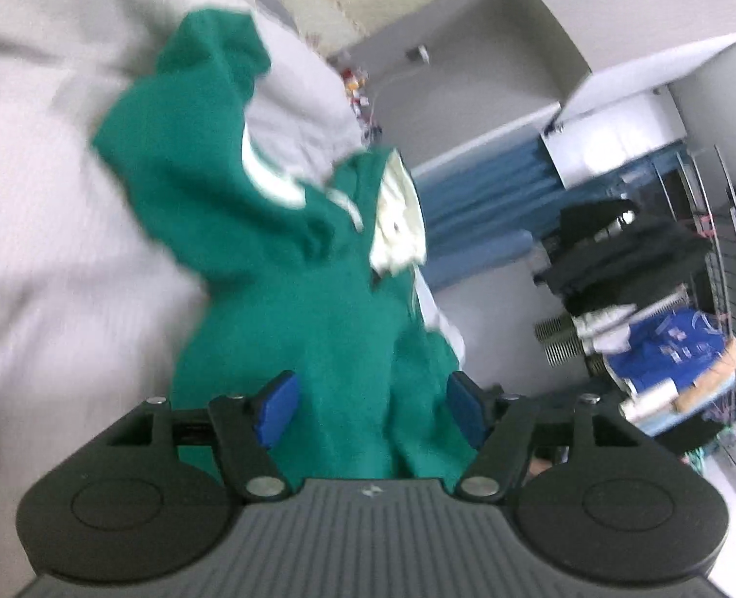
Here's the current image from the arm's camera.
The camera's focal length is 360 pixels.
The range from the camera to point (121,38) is two hundred two millimetres.
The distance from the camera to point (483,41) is one thousand one hundred eighty-two millimetres.
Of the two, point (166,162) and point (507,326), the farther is point (507,326).
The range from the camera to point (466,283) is two thousand three hundred eighty-seven millimetres.
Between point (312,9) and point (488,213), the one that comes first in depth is point (312,9).
